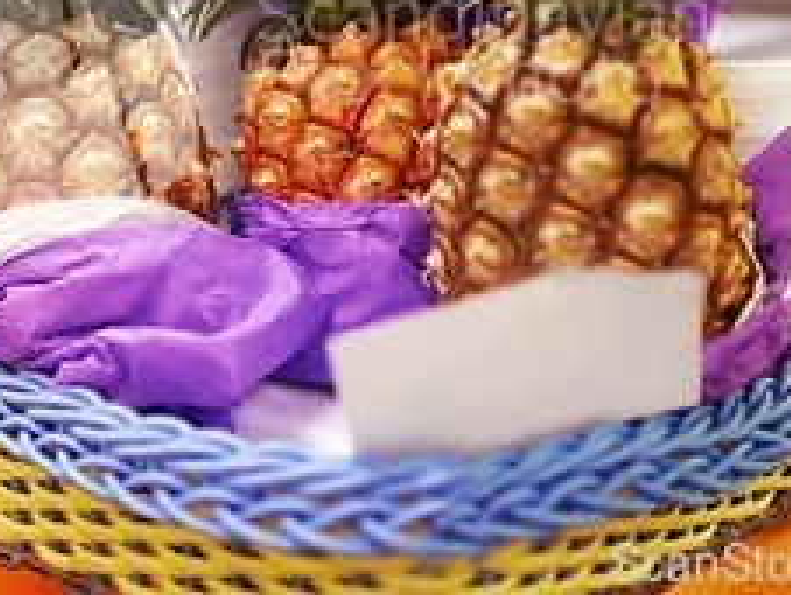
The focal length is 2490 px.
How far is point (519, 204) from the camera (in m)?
0.80
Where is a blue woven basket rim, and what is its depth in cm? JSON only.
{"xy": [432, 481], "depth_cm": 76.6}
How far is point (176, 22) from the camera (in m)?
0.92
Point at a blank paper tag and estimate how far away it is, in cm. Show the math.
Position in the image: (523, 362)
Edges: (341, 397), (701, 327)
Apparent size = sqrt((701 - 341)^2 + (397 - 327)^2) = 367 px
True size ≈ 11.5 cm
Depth = focal length * true size / apparent size = 2490 * 11.5 / 367 = 78.0 cm
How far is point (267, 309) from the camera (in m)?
0.86
